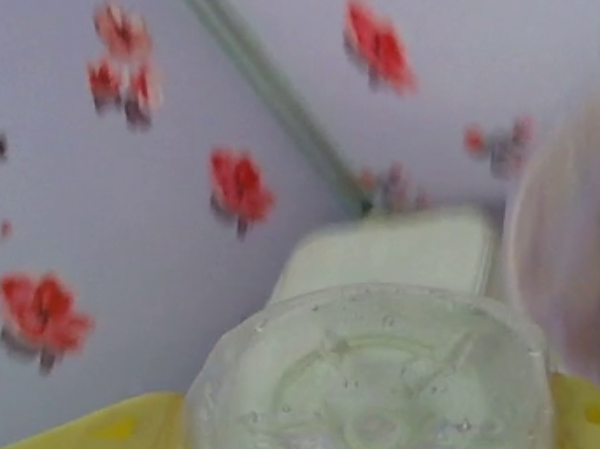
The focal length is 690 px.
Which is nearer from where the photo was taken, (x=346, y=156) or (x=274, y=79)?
(x=274, y=79)

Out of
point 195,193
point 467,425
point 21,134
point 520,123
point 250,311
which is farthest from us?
point 250,311

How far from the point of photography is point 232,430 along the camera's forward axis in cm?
9.4

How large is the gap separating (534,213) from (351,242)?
0.423 meters

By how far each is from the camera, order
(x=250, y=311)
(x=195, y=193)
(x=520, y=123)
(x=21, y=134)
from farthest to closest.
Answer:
(x=250, y=311) → (x=195, y=193) → (x=21, y=134) → (x=520, y=123)

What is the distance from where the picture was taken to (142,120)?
31.43 inches

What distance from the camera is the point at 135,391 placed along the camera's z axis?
83.8cm

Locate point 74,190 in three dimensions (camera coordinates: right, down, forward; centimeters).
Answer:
(-24.7, -3.9, 76.6)

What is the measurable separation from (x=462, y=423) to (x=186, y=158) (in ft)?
2.529

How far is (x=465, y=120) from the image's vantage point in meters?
0.705

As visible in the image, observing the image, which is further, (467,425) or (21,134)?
(21,134)

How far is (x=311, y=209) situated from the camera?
0.954 metres

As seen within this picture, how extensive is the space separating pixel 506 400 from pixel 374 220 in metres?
0.881

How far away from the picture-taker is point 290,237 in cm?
94.1

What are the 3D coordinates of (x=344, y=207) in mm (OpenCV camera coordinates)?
(65, -25, 986)

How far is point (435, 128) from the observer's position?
0.751 m

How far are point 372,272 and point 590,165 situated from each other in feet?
1.187

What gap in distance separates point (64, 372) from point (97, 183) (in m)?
0.211

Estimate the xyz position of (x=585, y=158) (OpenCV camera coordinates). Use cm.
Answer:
(15.0, -3.4, 34.8)

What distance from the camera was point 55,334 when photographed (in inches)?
30.49

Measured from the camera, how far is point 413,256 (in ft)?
2.215

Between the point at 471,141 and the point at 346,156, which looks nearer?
the point at 471,141

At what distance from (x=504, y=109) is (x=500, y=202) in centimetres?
16.2
